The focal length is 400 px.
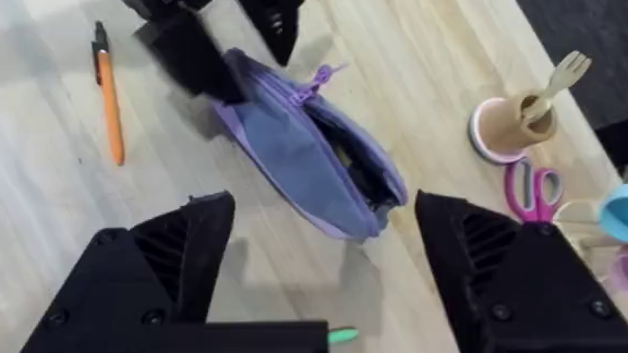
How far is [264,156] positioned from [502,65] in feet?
1.104

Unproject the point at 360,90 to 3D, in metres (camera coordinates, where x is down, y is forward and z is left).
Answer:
(-0.098, 0.454, -0.053)

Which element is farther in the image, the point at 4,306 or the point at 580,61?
the point at 580,61

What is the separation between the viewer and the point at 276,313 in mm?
389

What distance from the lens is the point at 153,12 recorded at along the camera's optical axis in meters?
0.259

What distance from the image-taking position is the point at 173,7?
26.3 cm

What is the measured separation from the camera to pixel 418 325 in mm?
416

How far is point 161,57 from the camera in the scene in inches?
11.28

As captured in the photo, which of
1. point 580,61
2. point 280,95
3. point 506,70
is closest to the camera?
point 280,95

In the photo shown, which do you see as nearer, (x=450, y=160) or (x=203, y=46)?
(x=203, y=46)

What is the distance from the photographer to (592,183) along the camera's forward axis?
0.500 meters

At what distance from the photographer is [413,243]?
43.2 centimetres

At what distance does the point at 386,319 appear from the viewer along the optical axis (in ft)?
1.346

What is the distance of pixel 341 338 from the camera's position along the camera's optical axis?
0.391 m

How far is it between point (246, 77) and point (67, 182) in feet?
0.640

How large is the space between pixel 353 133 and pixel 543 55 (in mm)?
348

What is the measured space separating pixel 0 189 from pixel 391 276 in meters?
0.378

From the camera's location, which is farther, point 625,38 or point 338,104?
point 625,38

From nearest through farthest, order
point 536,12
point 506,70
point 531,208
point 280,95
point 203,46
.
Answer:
point 203,46 → point 280,95 → point 531,208 → point 506,70 → point 536,12

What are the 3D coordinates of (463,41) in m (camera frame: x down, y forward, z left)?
(-0.170, 0.498, -0.189)

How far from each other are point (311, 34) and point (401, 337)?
1.130ft

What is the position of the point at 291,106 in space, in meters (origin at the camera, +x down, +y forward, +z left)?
(-0.058, 0.329, 0.018)

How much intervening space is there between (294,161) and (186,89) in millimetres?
106
